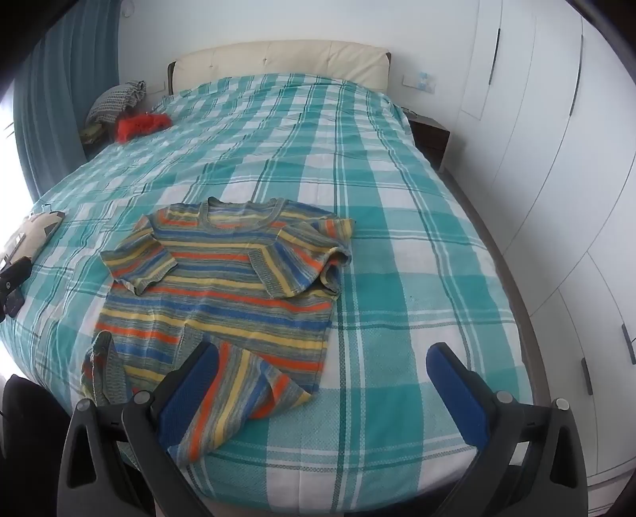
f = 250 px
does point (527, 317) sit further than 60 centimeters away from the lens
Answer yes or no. Yes.
